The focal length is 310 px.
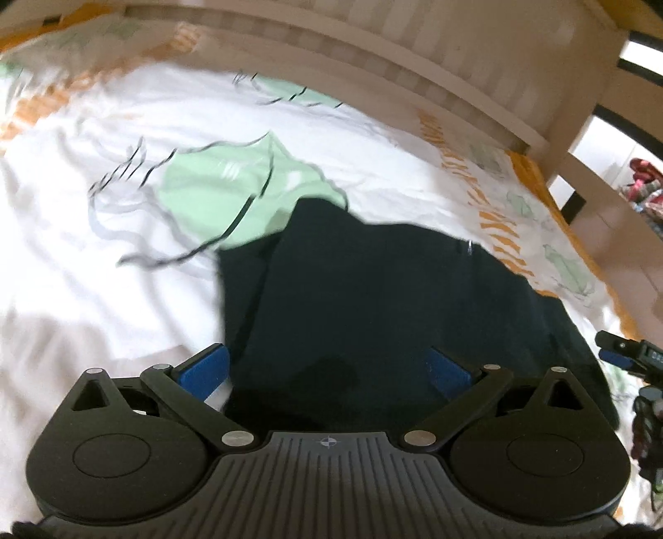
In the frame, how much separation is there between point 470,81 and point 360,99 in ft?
1.616

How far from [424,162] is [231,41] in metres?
0.734

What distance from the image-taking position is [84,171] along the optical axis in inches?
8.44

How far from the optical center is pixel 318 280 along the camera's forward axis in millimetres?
235

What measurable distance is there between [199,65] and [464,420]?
2.753 ft

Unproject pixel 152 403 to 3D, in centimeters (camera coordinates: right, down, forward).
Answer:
(-5.4, 3.8, 7.8)

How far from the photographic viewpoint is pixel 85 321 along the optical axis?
5.47 inches

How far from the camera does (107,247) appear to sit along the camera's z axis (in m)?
0.173

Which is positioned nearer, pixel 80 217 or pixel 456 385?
pixel 456 385

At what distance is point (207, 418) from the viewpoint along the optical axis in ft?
0.219

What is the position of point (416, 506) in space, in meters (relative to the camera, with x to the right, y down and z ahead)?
(0.015, 0.040, 0.041)

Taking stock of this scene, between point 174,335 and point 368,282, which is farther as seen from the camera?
point 368,282

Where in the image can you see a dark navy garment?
(393, 298)

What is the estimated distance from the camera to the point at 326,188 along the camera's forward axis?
364mm

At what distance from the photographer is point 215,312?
0.187 meters

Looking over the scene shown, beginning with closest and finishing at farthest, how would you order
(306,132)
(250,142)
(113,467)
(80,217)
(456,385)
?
(113,467) < (456,385) < (80,217) < (250,142) < (306,132)

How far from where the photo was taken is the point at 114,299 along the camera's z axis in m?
0.155

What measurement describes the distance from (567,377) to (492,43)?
118.6 cm

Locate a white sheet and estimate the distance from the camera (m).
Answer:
(104, 256), 0.168 m
